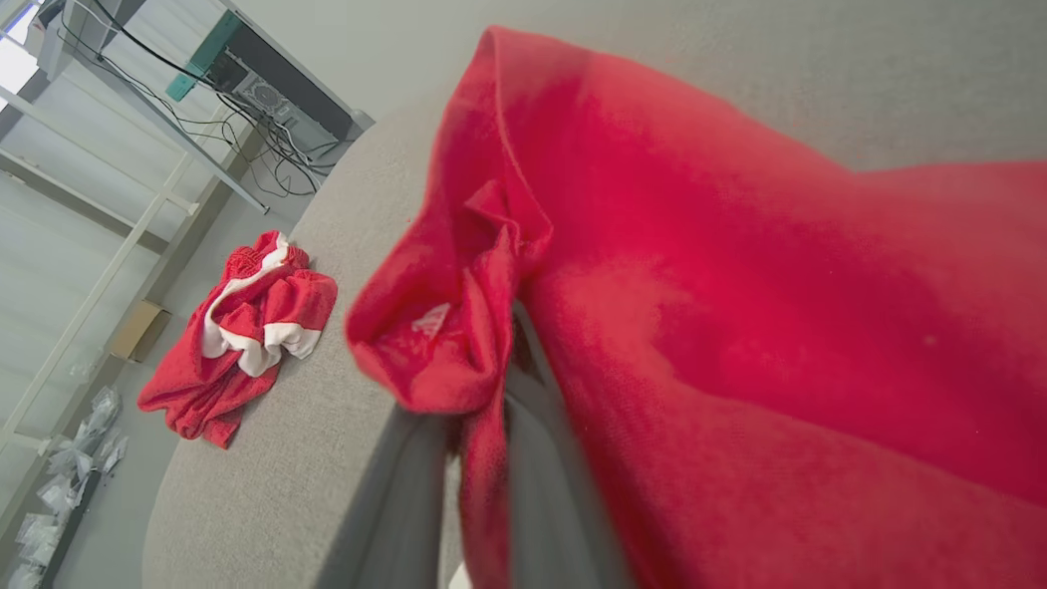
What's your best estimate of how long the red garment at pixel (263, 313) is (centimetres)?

Maybe 14.8cm.

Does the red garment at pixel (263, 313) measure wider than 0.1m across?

no

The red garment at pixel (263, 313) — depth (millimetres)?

Depth: 307mm.

